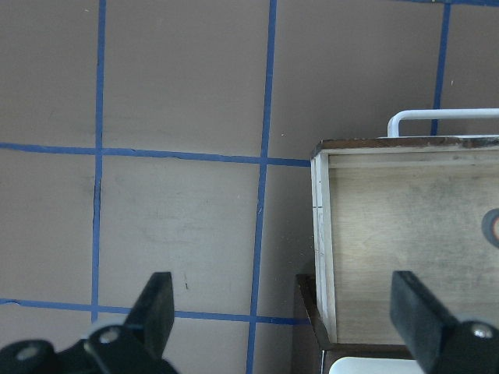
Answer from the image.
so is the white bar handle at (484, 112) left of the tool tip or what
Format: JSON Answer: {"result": false}
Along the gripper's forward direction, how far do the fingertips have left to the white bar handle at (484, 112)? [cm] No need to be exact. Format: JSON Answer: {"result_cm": 26}
